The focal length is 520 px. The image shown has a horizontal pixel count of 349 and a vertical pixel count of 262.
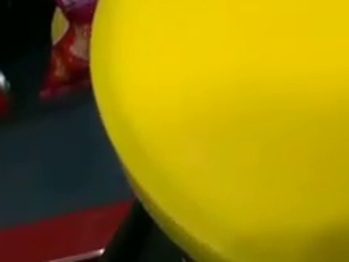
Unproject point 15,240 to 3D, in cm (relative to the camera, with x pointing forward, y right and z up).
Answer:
(43.7, -12.1, -8.7)

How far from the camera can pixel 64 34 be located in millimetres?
560

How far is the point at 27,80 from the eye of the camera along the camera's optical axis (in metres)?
0.614

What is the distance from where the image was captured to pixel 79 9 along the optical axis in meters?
0.536

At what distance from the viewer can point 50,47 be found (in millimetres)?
638

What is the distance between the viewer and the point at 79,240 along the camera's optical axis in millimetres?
428

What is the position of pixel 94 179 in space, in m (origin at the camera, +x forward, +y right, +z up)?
(0.450, -0.062, -0.041)

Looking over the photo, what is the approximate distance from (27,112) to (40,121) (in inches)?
1.14

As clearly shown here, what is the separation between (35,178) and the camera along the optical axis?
0.477m

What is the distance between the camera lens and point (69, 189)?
451 mm

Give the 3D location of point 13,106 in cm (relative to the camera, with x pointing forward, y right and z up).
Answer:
(59.0, -16.2, 2.4)

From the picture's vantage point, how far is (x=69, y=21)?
1.826ft

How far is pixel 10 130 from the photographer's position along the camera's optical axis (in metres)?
0.554
